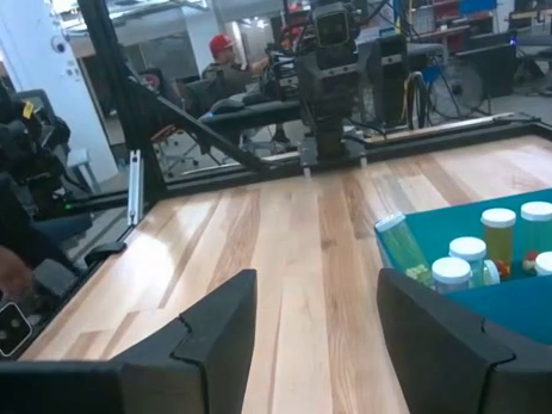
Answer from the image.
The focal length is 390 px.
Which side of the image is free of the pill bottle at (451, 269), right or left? Left
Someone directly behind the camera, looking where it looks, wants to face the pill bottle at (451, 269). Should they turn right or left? Right
